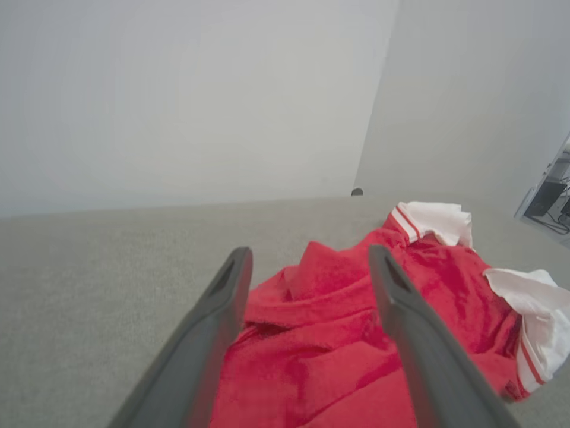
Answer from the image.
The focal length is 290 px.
The z-distance from the camera to point column 313, row 185 is 28 inches.
Measured point to point, point column 495, row 103 and point column 549, row 341 are 33 inches apart.
Point column 236, row 31 lies at a distance from point column 313, row 185 of about 14 inches.
Point column 236, row 31 has a depth from the camera of 19 inches.
From where the picture was taken, point column 495, row 103 is about 31 inches away.
Along the camera's viewing axis, point column 425, row 80 is 27 inches out.
The Euclidean distance from point column 298, row 370 to point column 425, row 80 measures 29 inches.
From the viewpoint of this photo, point column 549, row 341 is 8 inches away.
